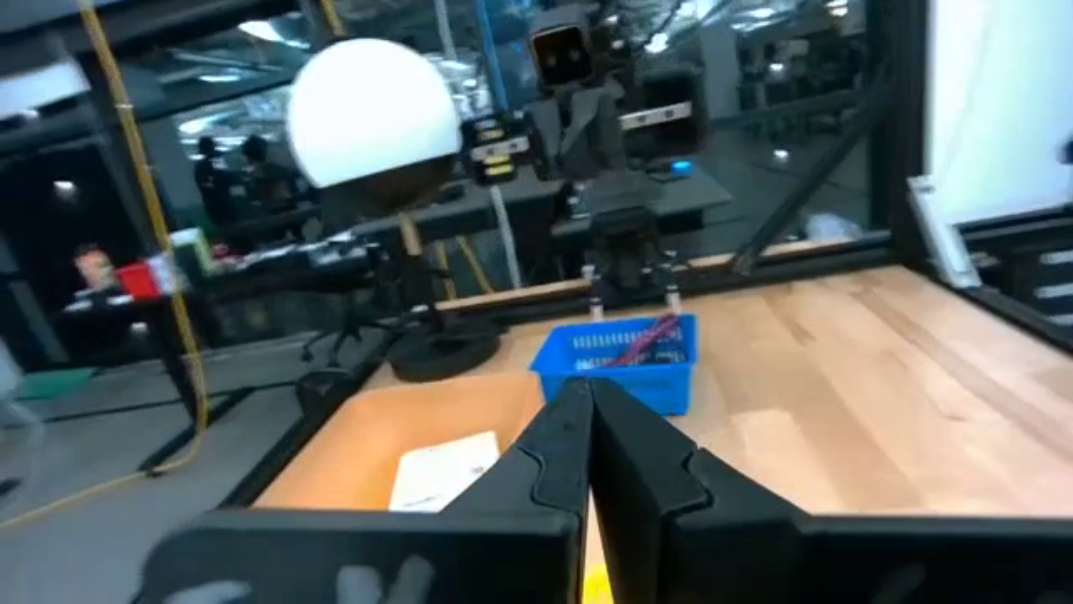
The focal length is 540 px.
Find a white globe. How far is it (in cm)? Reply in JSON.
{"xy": [371, 111], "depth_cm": 59.2}
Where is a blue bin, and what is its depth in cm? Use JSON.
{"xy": [582, 346], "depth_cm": 59.0}
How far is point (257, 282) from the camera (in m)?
2.23
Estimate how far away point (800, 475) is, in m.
0.39
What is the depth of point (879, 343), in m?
0.54
